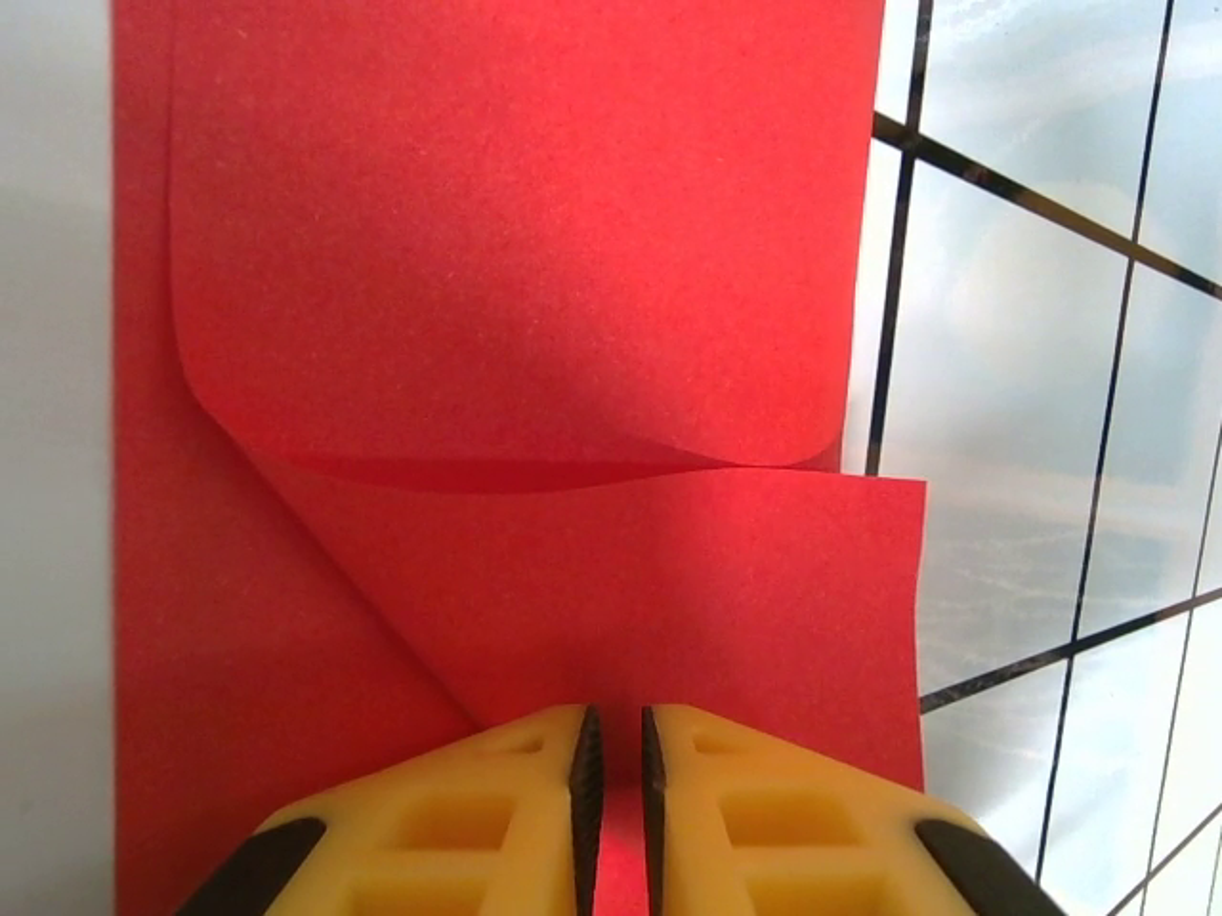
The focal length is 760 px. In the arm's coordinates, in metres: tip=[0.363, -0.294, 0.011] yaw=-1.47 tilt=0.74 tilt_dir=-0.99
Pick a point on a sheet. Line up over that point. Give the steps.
Sheet: pixel (514, 287)
Going straight down, the gripper lands at: (618, 737)
Error right in the picture ≈ -0.013 m
Error up in the picture ≈ 0.055 m
Picture right, in the arm's axes = (cos(yaw), sin(yaw)) = (cos(-1.47), sin(-1.47)) = (0.101, -0.995)
Picture up, in the arm's axes = (-sin(yaw), cos(yaw)) = (0.995, 0.101)
Move = error right × picture right + error up × picture up = -0.013 × (0.101, -0.995) + 0.055 × (0.995, 0.101) = (0.053, 0.018) m
New position = tip + move = (0.363, -0.294) + (0.053, 0.018) = (0.416, -0.276) m
Length of the move = √(0.053² + 0.018²) = 0.056 m
Lined up already (within 0.02 m)? 0.056 ≥ 0.02, so no
